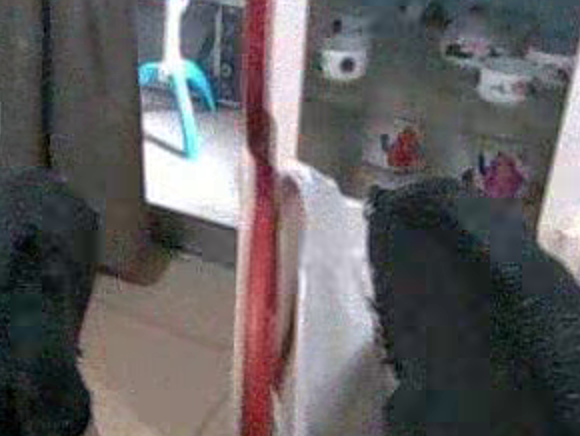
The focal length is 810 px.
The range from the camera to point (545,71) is 79.1 cm.
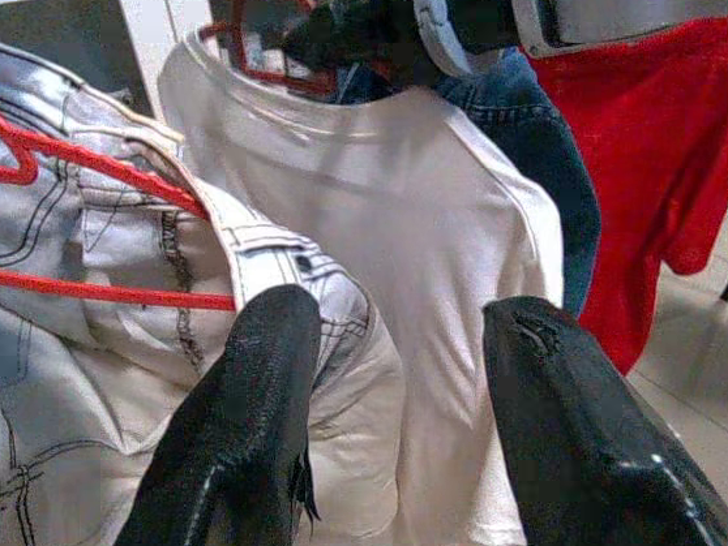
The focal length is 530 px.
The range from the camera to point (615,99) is 53.1 cm.
